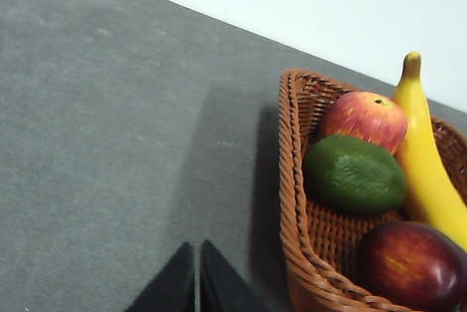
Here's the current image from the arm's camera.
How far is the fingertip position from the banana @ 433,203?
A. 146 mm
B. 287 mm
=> B
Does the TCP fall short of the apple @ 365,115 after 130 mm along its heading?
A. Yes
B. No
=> A
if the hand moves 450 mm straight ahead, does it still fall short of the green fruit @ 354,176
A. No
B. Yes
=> A
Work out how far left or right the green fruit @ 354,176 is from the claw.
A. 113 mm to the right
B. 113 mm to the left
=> A
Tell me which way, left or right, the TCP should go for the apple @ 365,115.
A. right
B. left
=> A
